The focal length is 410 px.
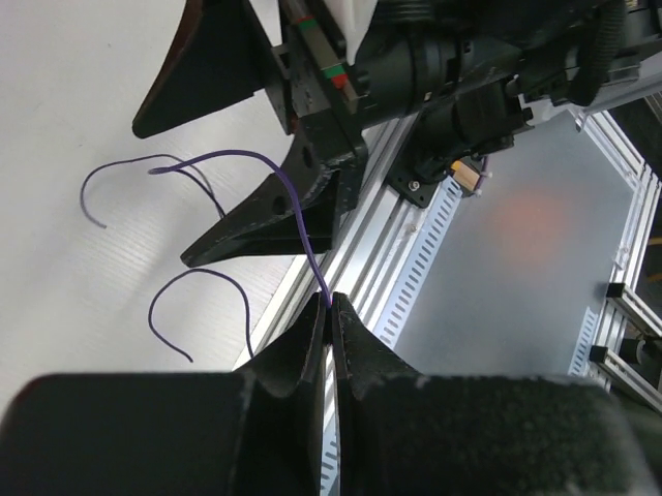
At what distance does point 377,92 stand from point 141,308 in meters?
0.305

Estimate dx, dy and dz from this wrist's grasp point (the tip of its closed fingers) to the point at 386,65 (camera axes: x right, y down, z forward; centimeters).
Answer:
(2.9, -9.7, 1.8)

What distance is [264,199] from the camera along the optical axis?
0.172m

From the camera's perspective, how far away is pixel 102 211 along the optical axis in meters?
0.366

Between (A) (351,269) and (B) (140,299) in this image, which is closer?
(B) (140,299)

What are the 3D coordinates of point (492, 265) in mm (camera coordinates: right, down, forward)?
(256, 11, 596)

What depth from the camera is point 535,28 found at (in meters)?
0.142

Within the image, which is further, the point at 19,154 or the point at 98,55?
the point at 98,55

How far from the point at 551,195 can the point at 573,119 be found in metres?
0.167

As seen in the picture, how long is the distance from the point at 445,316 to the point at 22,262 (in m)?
0.475

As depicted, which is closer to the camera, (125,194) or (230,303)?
(125,194)

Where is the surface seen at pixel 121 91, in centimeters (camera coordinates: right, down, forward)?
(-18.5, -15.5, 37.6)

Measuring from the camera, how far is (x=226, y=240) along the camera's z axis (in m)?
0.189

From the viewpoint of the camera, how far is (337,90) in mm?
145

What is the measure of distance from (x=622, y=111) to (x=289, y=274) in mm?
794

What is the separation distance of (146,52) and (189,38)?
0.250 m

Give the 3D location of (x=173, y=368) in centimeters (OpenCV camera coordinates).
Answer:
(-14.1, 10.6, 38.7)

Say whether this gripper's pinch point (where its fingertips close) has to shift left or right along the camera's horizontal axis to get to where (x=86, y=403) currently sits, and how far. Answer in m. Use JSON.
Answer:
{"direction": "left", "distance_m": 0.017}

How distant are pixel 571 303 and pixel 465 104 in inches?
17.10

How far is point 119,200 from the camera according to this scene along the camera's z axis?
372mm

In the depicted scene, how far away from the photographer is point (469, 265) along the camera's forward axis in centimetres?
57.6

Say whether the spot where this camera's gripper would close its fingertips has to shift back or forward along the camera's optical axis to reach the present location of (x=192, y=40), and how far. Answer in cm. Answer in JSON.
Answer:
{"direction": "forward", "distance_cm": 3.4}

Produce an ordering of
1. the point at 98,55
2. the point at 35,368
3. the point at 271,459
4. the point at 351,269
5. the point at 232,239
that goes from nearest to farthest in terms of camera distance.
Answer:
the point at 271,459 < the point at 232,239 < the point at 35,368 < the point at 98,55 < the point at 351,269

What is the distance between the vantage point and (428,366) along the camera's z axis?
1.743 feet

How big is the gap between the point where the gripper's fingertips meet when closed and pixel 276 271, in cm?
29.3

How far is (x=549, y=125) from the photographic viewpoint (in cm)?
67.8

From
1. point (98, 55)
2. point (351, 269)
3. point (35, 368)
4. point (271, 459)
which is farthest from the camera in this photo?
point (351, 269)
